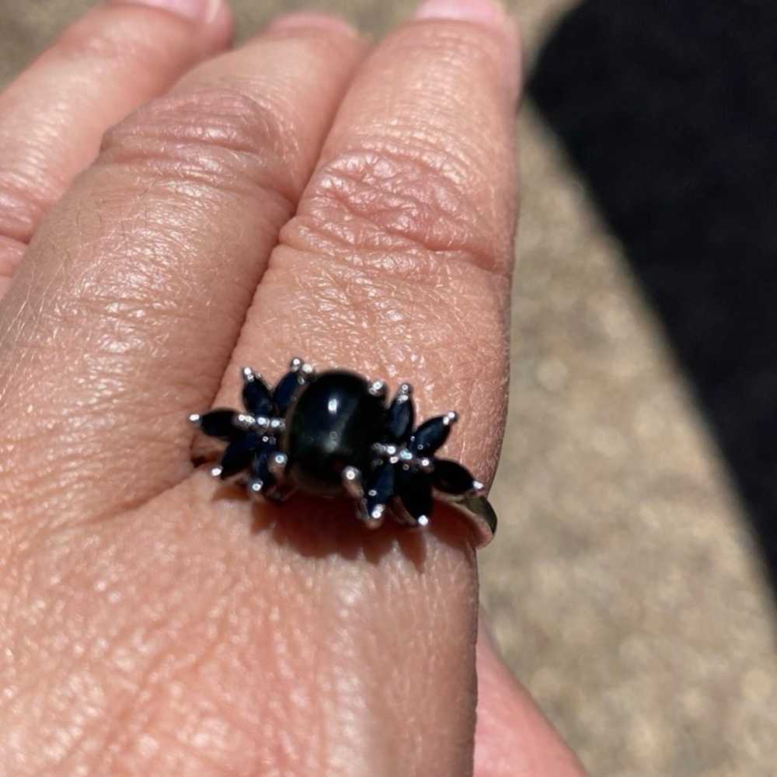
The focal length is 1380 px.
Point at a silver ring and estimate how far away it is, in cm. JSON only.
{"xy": [345, 448], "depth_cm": 11.2}
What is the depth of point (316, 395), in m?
0.113
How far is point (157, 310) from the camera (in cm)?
12.5
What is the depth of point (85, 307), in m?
0.124
